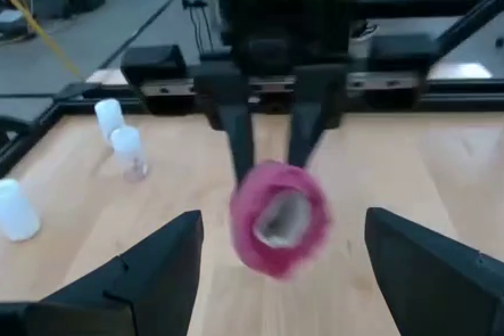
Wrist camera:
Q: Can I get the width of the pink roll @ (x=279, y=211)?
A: Somewhere near 4.1 cm.
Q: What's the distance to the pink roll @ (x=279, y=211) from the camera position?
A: Depth: 14.2 cm.
